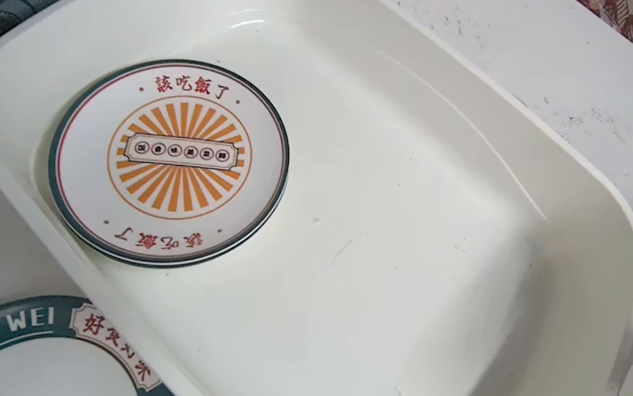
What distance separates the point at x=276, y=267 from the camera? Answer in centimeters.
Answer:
41.7 cm
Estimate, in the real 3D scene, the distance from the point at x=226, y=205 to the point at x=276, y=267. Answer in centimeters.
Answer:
6.2 cm
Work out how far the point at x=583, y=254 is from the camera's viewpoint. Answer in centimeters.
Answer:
42.2 cm
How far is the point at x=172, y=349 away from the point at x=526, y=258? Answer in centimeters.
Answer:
30.5 cm
